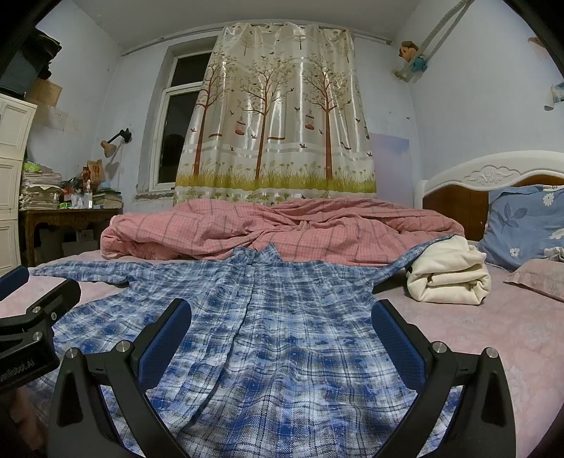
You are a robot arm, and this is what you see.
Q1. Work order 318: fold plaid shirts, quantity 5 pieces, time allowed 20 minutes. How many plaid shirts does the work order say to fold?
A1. 5 pieces

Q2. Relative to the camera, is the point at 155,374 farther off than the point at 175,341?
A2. No

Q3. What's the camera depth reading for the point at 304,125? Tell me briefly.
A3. About 126.6 cm.

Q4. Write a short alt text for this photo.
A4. A blue plaid garment lies spread out on a bed in front of a window with a tree-patterned curtain.

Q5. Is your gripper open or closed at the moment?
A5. It's open.

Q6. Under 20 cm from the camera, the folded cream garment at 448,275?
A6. No

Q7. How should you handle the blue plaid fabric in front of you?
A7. Pinch it gently at an edge and lift slowly, so that it doesn't snag or drag the bedding along with it.

